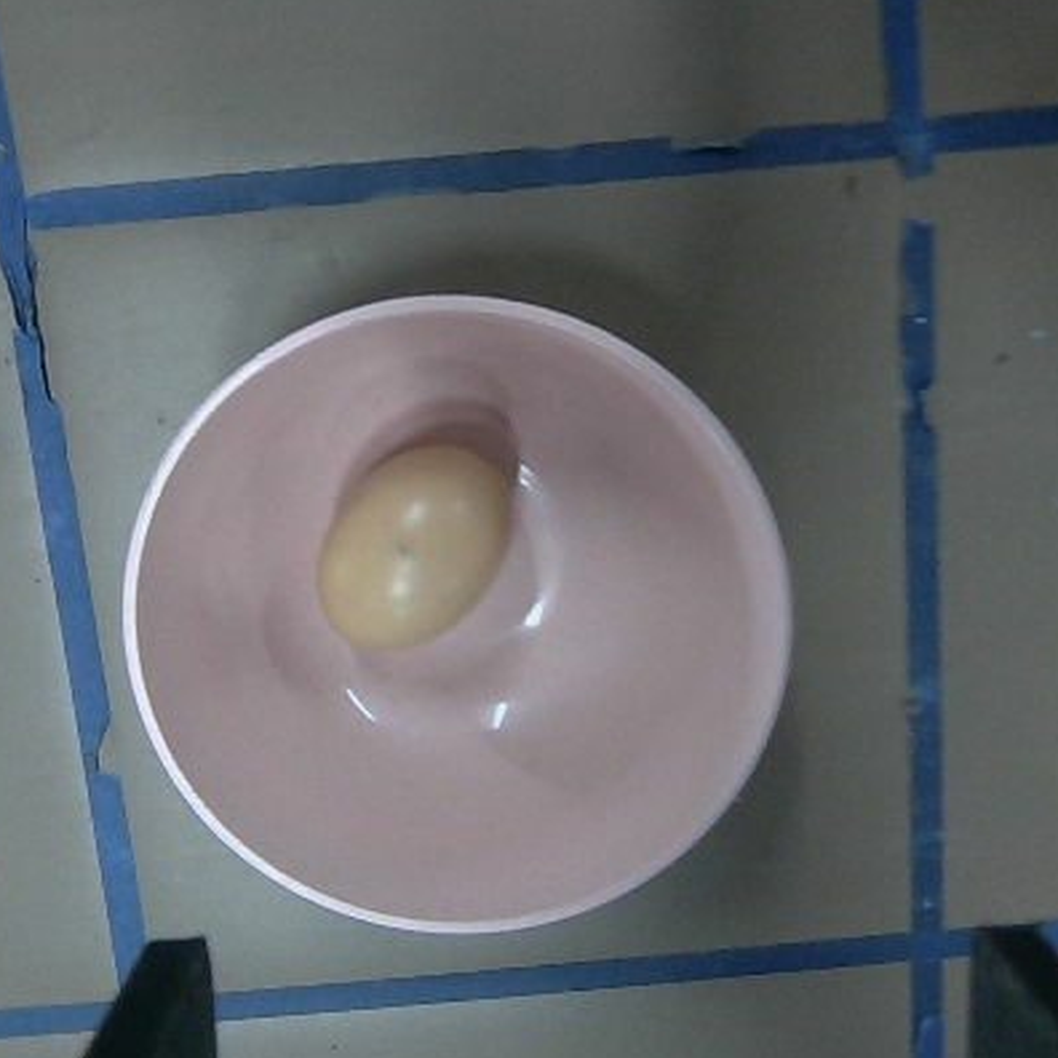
Suppose the length of the egg near (415, 546) minus the length of the pink bowl near (498, 773) came out above zero. Must something have gone wrong? Answer in JSON.

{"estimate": "yes"}

On a crowded shelf, which would be harder to squeeze into a gap, the egg near (415, 546) or the pink bowl near (498, 773)? Answer in JSON.

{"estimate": "the pink bowl"}

